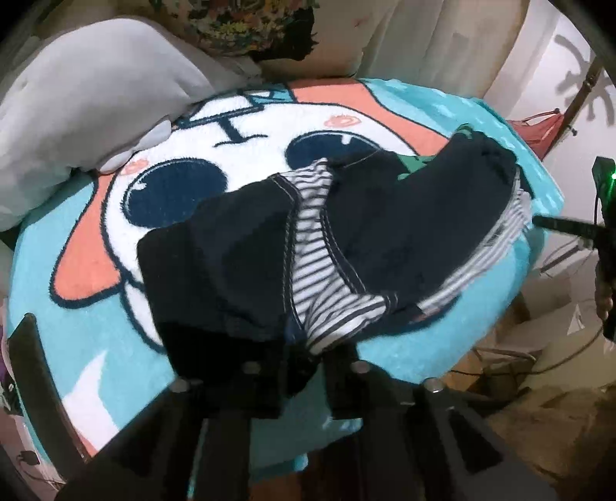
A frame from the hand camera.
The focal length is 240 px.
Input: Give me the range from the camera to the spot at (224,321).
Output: 109 millimetres
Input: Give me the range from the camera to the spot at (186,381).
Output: 70 millimetres
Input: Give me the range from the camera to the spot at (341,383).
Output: 78 millimetres
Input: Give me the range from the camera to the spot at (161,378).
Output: 118 millimetres
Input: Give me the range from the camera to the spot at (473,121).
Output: 352 millimetres
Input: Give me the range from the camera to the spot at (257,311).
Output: 111 millimetres
